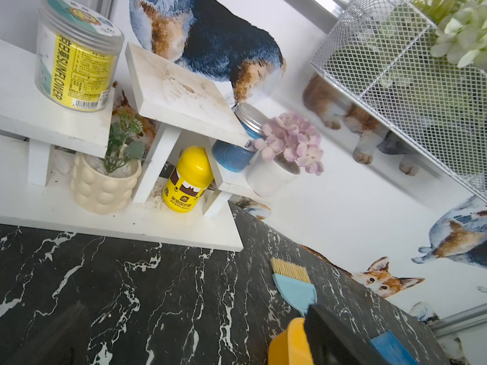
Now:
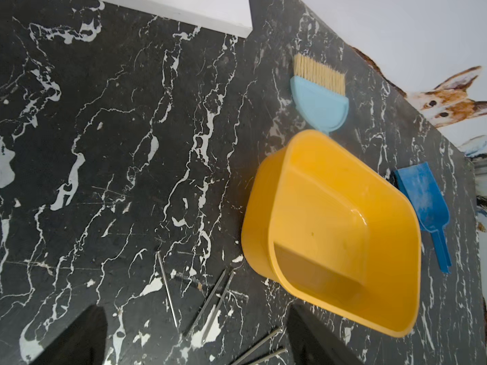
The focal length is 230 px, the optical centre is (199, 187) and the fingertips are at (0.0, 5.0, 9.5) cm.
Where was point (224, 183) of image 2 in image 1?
out of view
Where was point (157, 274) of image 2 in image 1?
out of view
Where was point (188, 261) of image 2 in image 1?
out of view
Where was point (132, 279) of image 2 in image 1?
out of view
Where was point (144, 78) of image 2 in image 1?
[186, 287]
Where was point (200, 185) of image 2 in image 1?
out of view
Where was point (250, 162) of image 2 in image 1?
[260, 344]
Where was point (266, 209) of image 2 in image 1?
out of view
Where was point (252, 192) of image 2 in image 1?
out of view
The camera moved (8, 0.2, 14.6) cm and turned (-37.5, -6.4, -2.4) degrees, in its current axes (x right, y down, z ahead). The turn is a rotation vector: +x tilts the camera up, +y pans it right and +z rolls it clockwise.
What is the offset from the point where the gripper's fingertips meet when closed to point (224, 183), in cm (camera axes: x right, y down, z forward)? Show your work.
Same point in image 1: out of view, so can't triangulate
Estimated depth ≈ 26.5 cm
Right of the camera = (x − centre x) × depth / focal length = (224 − 199) × 26.5 / 230 = 2.9 cm
Down from the camera = (y − centre y) × depth / focal length = (183 − 187) × 26.5 / 230 = -0.5 cm
From the fingertips = (right, down, depth) − fingertips = (2.9, -0.5, 26.5) − (0.0, 5.0, 9.5) = (2.9, -5.5, 17.0) cm
Between the fingers? no
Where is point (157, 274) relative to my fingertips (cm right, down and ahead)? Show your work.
Same point in image 1: out of view, so can't triangulate
Estimated depth ≈ 21.9 cm
Right of the camera ≈ -4.0 cm
Down from the camera ≈ 7.7 cm
From the fingertips = (right, down, depth) − fingertips = (-4.0, 7.7, 21.9) − (0.0, 5.0, 9.5) = (-4.0, 2.7, 12.4) cm
Between the fingers? no
